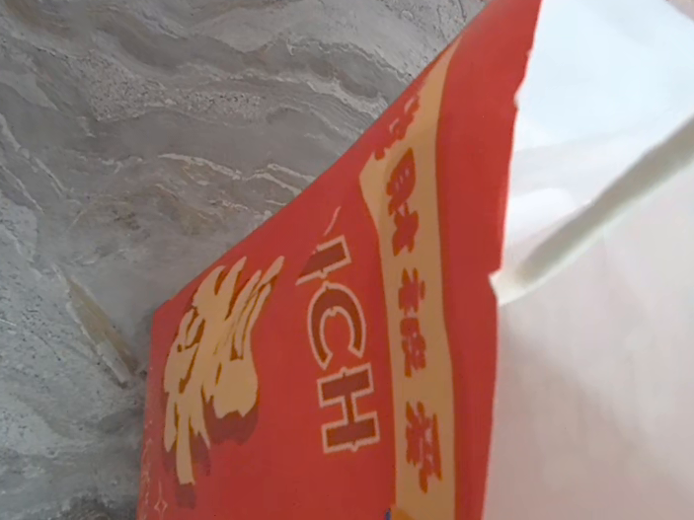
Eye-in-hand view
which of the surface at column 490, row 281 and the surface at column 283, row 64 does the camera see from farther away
the surface at column 283, row 64
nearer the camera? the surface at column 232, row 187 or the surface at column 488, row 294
the surface at column 488, row 294
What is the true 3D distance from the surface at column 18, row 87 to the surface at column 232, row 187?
about 0.102 m
